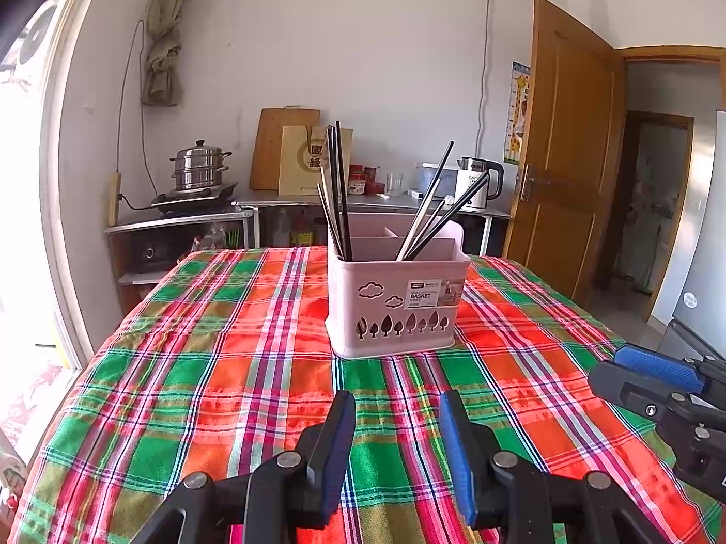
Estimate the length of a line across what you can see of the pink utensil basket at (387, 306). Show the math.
Physical size ≈ 17.3 cm
Edge pixels: (395, 354), (399, 213)
Size in the image = √((399 − 395)² + (354 − 213)²) = 141 px
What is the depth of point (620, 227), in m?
2.775
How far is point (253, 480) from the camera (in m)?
0.067
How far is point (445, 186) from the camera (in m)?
1.457
